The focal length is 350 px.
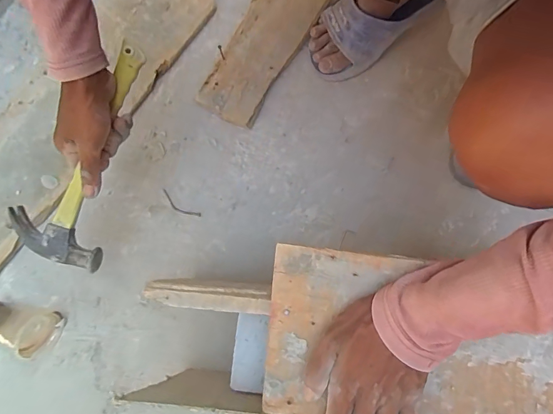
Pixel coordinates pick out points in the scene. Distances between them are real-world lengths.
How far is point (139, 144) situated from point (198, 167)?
10.4 centimetres

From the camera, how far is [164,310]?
532mm

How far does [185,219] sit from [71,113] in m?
0.22

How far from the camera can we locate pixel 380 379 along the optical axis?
0.30m

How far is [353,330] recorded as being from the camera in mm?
301

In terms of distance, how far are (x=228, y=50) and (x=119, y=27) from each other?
0.615 feet

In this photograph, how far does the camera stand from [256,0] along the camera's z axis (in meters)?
0.61

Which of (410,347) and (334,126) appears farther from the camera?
(334,126)

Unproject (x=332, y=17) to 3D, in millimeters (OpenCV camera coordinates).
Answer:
(94, -311, 570)

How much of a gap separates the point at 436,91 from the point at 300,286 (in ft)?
1.38

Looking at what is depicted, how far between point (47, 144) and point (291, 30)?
43.4 centimetres

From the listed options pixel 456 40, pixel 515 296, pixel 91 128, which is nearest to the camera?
pixel 515 296

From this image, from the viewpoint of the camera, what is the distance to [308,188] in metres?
0.56

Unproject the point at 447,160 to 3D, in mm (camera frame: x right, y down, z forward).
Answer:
(279, -76, 546)

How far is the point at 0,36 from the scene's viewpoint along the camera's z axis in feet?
2.15

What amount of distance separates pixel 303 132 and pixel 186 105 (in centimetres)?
20.6

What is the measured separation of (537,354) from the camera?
1.022 feet

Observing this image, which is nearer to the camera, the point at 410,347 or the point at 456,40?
the point at 410,347

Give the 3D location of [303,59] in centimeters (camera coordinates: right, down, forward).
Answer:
(4.7, -25.2, 59.4)

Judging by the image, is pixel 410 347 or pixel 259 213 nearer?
pixel 410 347

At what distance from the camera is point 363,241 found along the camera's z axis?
530 mm

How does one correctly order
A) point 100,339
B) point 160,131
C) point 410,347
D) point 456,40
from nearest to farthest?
point 410,347 < point 456,40 < point 100,339 < point 160,131

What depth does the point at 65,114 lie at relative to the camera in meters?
0.41
